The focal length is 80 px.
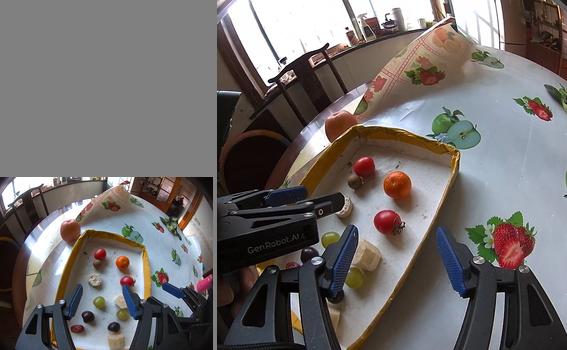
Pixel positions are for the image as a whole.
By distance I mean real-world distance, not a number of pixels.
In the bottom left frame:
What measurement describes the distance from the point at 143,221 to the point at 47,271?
1.365 ft

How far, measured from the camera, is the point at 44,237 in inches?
11.48

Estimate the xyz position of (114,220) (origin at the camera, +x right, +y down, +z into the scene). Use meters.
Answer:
(0.051, -0.177, 0.296)

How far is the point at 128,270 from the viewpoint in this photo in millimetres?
219

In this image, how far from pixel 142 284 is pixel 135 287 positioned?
2.1cm

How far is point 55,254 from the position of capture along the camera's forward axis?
0.220 meters

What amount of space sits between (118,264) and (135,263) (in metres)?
0.063

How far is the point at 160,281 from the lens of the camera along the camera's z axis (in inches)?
8.52

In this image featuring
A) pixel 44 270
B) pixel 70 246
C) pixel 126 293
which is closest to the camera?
pixel 126 293

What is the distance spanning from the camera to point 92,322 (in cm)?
14.8

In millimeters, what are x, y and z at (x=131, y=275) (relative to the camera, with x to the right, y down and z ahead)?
(79, 32, 212)

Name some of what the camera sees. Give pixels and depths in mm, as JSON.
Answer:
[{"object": "apple", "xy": [70, 230], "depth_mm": 211}, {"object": "cherry tomato", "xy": [126, 281], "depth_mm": 178}, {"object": "tray", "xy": [146, 270], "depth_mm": 194}, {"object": "bench", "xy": [44, 251], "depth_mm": 259}, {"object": "green grape", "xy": [98, 302], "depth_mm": 156}]

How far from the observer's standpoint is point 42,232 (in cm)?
30.6

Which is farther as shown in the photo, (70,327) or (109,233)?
(109,233)

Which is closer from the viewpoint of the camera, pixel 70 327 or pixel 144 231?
pixel 70 327

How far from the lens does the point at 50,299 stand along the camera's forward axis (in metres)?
0.163

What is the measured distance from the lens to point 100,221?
29.1cm

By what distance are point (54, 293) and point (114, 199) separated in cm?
45.9
